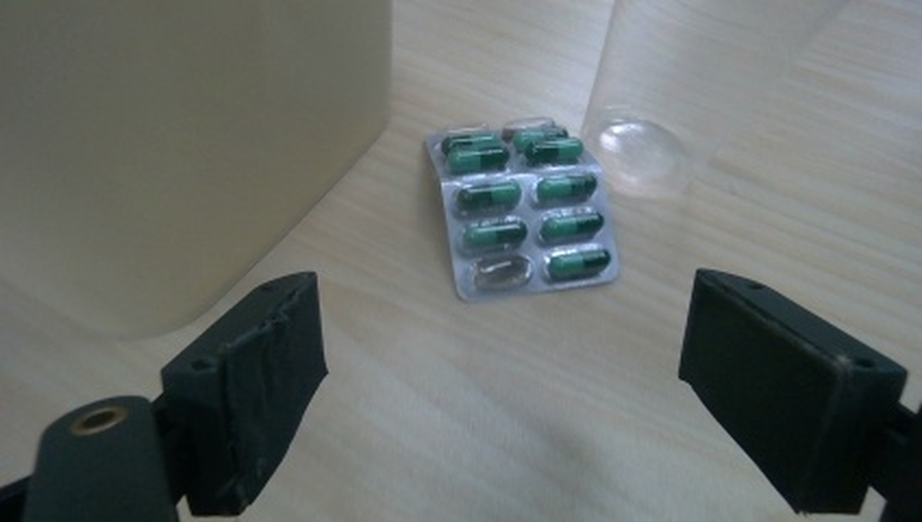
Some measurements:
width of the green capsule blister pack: 0.056 m
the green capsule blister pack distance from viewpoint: 0.158 m
